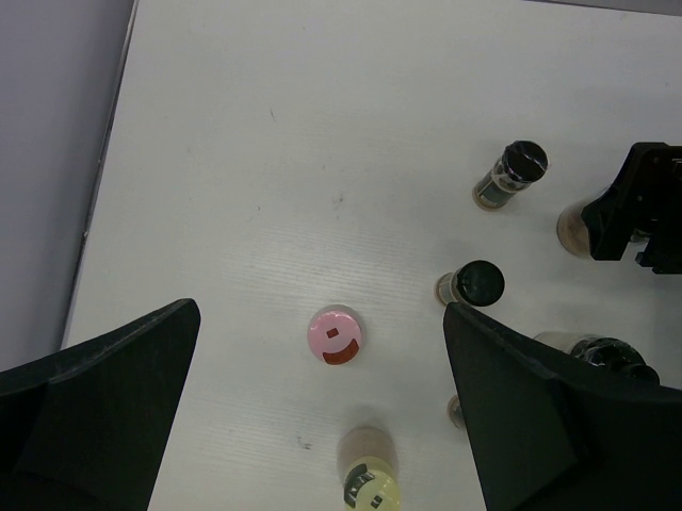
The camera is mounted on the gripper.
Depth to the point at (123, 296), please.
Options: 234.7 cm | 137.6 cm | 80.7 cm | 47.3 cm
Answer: 47.3 cm
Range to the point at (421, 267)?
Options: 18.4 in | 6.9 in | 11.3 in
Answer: 18.4 in
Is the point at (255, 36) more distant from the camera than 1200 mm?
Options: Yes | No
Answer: No
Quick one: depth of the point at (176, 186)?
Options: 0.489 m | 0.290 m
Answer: 0.489 m
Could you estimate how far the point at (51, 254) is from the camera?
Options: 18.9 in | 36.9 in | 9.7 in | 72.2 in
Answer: 18.9 in
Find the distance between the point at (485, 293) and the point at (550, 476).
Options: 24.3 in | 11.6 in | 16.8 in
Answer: 11.6 in
